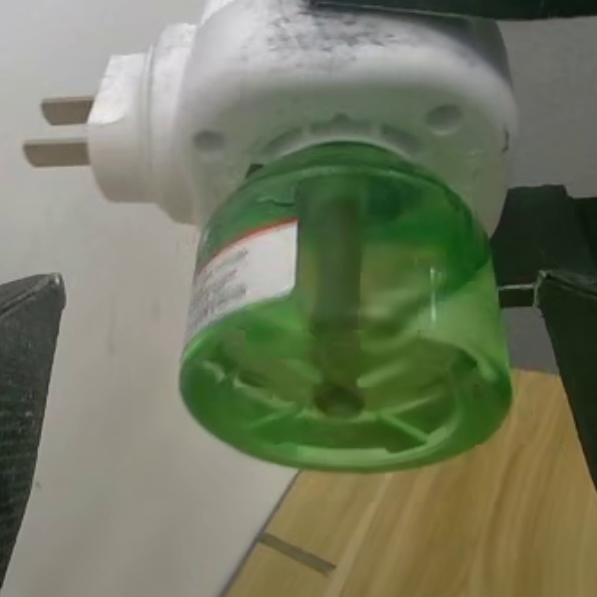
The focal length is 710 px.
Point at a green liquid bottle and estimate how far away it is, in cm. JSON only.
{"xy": [346, 350], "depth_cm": 8.6}
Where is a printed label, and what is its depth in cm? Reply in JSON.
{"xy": [255, 269], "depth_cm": 8.7}
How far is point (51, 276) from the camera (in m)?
0.091
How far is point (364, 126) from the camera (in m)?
0.094
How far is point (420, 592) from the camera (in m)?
0.363
